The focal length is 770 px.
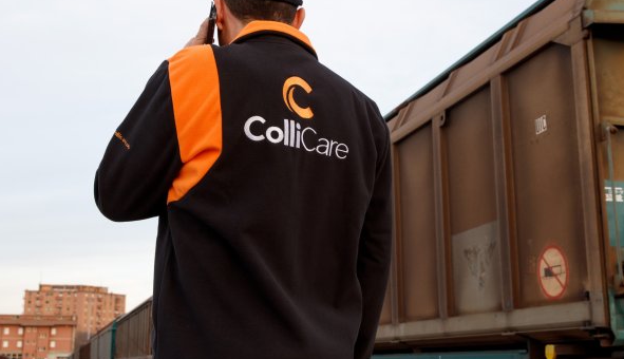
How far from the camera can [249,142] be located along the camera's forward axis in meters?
1.57

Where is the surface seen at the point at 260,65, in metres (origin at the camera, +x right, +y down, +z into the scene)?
(-0.11, -0.24, 1.65)

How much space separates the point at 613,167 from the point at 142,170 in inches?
155

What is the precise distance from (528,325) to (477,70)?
226cm

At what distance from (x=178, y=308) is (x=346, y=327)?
38 centimetres

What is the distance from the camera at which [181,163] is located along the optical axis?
157 cm

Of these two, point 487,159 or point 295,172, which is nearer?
point 295,172

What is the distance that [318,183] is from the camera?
65.4 inches

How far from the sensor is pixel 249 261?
1.49m

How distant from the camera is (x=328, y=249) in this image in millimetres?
1665

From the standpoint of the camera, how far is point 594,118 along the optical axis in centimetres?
481

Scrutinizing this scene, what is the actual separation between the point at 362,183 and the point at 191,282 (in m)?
0.48

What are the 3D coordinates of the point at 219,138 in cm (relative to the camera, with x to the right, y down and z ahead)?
(-19, -8, 154)

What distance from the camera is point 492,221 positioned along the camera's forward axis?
595 centimetres

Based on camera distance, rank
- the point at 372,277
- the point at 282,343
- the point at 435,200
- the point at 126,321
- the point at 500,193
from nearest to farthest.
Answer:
1. the point at 282,343
2. the point at 372,277
3. the point at 500,193
4. the point at 435,200
5. the point at 126,321

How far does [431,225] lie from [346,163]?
17.8 feet

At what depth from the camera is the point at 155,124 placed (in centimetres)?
157

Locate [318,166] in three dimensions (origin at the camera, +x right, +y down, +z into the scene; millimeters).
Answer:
(14, -29, 1667)

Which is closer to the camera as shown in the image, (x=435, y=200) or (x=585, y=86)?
(x=585, y=86)

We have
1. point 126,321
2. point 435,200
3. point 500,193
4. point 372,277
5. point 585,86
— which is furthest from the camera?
point 126,321

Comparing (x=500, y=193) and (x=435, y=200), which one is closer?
(x=500, y=193)

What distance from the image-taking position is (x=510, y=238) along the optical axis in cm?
558

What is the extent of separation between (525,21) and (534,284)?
6.73 ft
